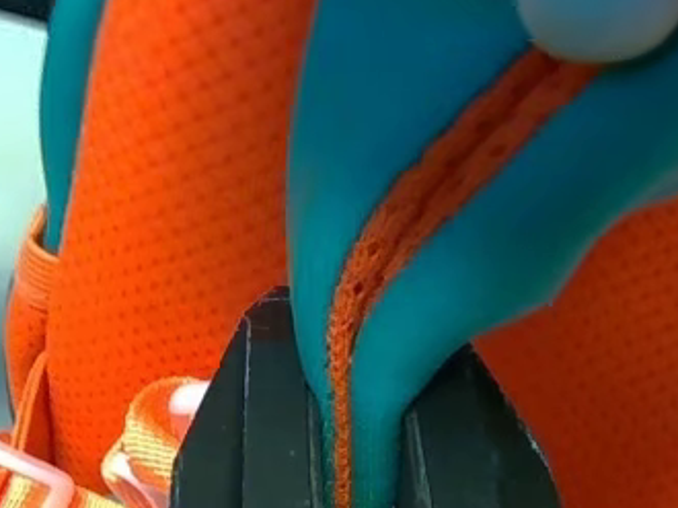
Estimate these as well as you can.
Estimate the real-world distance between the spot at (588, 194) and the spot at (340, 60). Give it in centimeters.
3.0
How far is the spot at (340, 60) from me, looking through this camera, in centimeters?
8.9
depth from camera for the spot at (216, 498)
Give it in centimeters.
8.0
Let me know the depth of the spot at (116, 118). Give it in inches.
5.0
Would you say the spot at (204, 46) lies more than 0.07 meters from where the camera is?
yes
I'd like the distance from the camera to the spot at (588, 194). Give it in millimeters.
80
